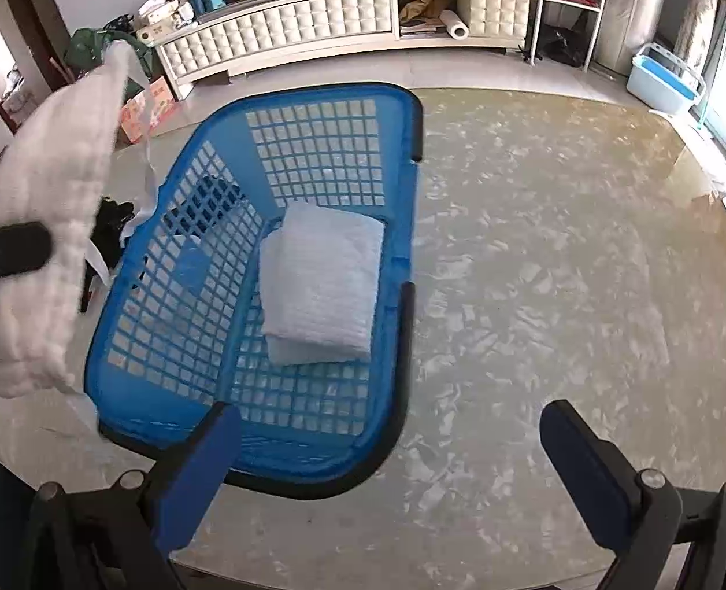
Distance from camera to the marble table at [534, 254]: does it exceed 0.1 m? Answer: yes
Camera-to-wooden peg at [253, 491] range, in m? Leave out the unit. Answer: wooden peg not visible
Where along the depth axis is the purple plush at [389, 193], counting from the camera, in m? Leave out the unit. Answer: not in view
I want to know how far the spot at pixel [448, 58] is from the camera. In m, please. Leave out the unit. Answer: 1.248
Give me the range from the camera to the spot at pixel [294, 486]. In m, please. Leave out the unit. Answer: 0.113
